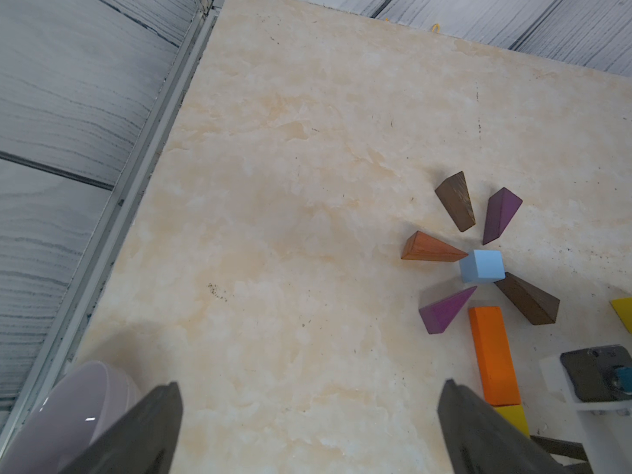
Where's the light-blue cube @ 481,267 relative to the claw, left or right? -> Right, that's it.
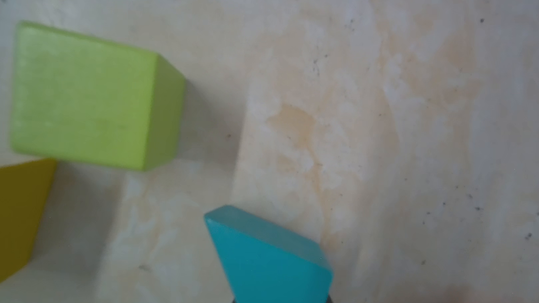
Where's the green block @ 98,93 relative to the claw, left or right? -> Left, that's it.
